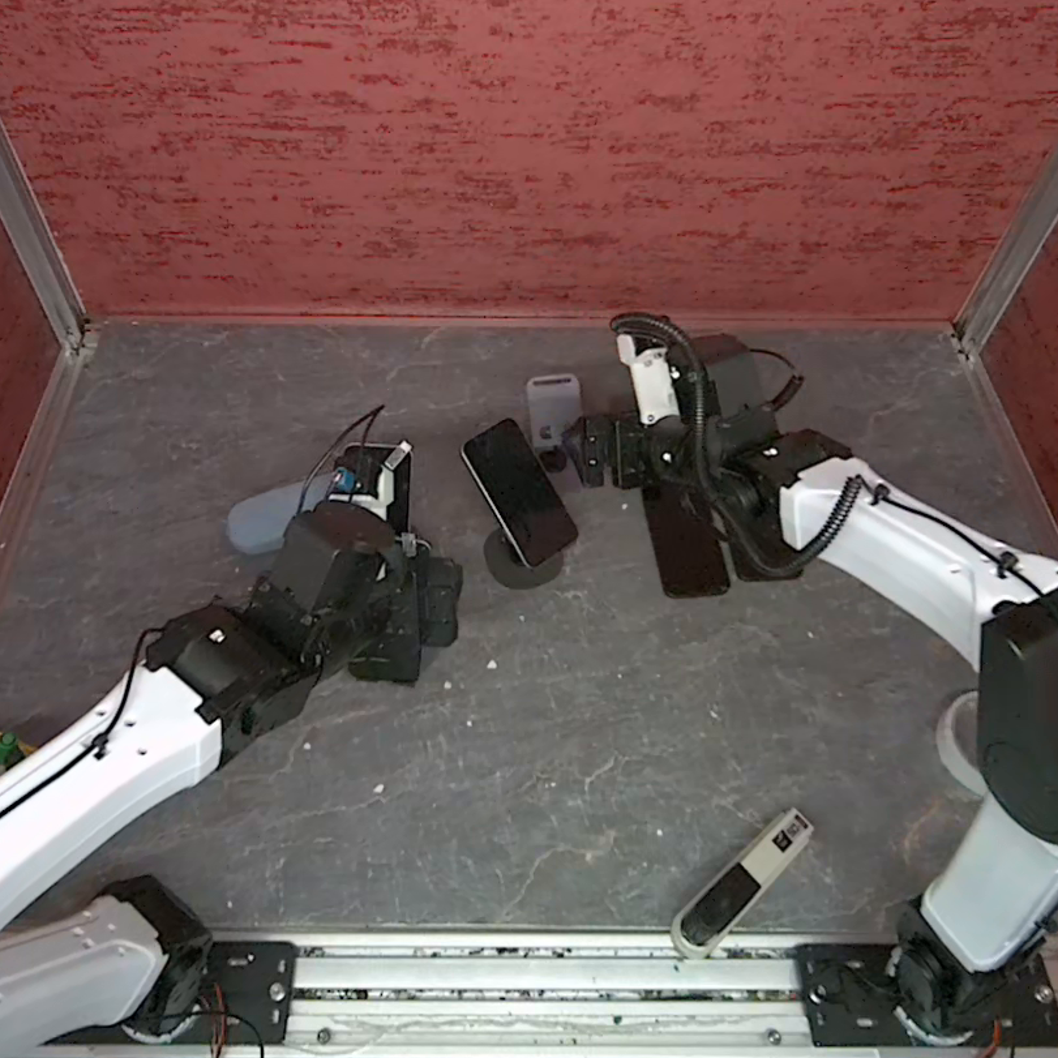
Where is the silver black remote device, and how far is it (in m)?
(705, 928), 0.741 m
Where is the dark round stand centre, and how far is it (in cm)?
(508, 566), 97.1 cm
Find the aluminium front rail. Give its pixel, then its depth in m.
(119, 999), 0.613 m
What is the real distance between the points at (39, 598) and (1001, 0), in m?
1.14
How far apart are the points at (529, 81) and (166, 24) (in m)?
0.37
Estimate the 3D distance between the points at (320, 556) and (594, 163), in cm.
64.7
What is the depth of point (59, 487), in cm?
107.8
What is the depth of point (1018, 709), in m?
0.48
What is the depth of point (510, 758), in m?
0.88
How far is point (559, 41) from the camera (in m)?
0.95
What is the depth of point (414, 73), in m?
0.98
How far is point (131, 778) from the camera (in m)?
0.49
